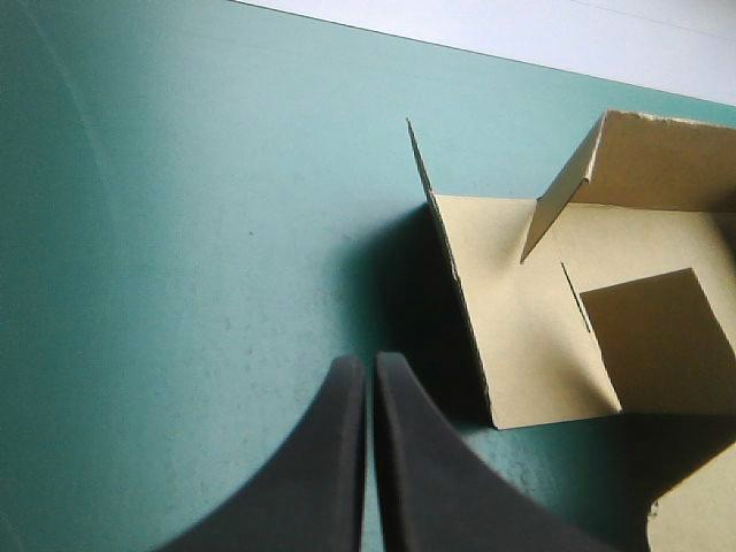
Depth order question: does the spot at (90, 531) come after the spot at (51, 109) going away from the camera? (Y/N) N.
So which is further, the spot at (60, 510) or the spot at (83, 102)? spot at (83, 102)
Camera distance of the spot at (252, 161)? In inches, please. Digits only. 16.2
